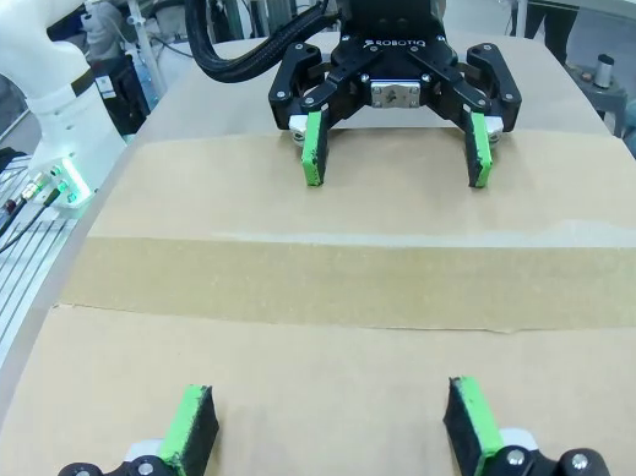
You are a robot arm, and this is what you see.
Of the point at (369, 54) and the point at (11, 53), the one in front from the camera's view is the point at (369, 54).
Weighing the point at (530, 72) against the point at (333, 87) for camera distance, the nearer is the point at (333, 87).
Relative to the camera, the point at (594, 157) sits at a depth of 0.218 m.
